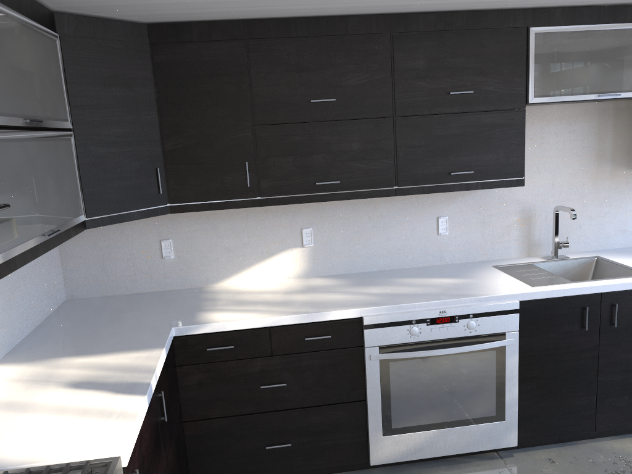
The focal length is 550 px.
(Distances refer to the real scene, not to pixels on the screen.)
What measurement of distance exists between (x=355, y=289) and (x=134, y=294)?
126 centimetres

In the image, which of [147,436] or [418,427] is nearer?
[147,436]

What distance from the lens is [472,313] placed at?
106 inches

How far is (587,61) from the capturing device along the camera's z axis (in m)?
2.88

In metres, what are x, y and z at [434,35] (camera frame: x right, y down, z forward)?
(0.60, -1.06, 2.76)

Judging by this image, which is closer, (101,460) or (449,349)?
(101,460)

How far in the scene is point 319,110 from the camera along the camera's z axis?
2756 mm

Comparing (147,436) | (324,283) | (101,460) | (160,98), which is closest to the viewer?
(101,460)

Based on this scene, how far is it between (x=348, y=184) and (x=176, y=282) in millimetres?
1156

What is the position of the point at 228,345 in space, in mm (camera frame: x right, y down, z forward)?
(-415, 474, 2582)

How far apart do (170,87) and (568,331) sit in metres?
2.33

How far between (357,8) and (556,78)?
113 centimetres

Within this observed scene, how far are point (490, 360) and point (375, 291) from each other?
0.67 meters

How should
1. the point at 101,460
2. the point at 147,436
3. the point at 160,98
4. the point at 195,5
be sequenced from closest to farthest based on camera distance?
the point at 101,460
the point at 147,436
the point at 195,5
the point at 160,98

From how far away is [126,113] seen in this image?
8.29ft

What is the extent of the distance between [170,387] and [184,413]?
1.01 feet

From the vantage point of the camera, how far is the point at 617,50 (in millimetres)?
2884

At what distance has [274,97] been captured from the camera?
8.91ft

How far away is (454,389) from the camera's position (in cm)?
275

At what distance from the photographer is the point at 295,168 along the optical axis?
280cm

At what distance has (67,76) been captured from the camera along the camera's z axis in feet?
7.54

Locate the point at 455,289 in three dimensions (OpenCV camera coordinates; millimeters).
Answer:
(719, 229, 2829)

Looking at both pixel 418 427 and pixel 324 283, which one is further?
pixel 324 283
